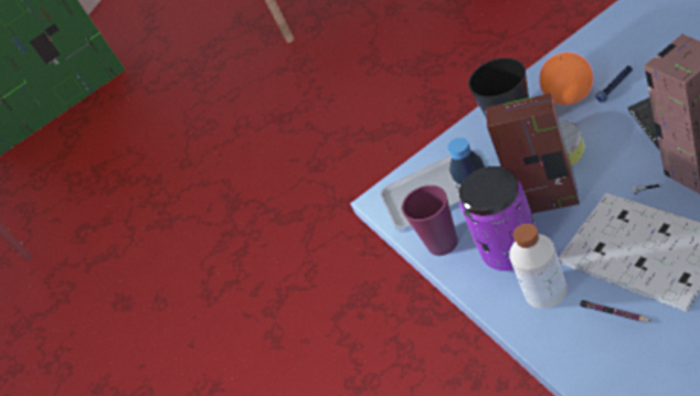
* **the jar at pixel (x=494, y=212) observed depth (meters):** 1.24
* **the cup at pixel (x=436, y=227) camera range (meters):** 1.33
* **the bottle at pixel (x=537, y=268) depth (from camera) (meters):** 1.20
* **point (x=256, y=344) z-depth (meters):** 2.35
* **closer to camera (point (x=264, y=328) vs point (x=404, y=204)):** point (x=404, y=204)
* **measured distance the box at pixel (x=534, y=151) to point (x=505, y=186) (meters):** 0.08
